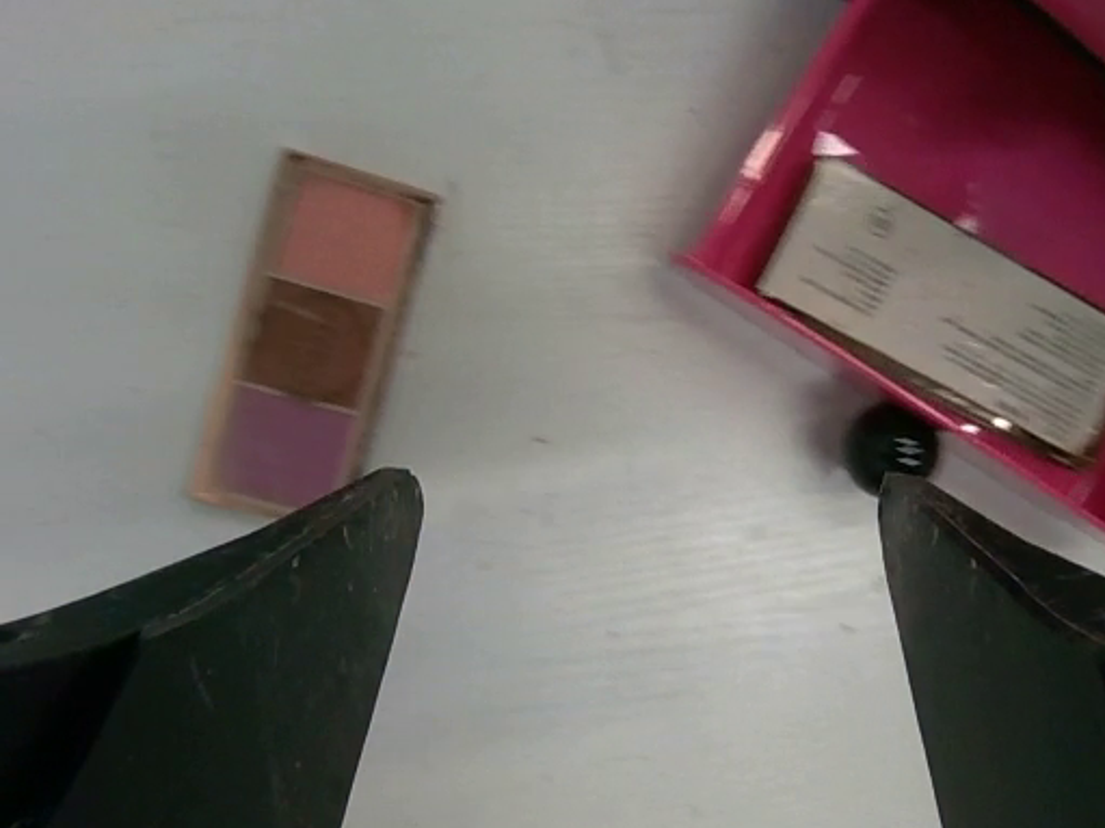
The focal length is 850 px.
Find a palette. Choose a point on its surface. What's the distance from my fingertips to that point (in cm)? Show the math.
Where the fingertips would meet: at (645, 493), depth ≈ 14.9 cm
Palette: at (342, 238), depth ≈ 24.8 cm
Forward = object depth − fingertip depth = 24.8 − 14.9 = 9.9 cm
Right of the fingertips ≈ -9.2 cm
Down from the fingertips ≈ -6.3 cm
Straight-line distance = √(forward² + right² + down²) = √(9.9² + (-9.2)² + (-6.3)²) = 14.9 cm
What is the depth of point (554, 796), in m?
0.275
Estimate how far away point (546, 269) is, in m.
0.264
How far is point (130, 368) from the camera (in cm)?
24.5
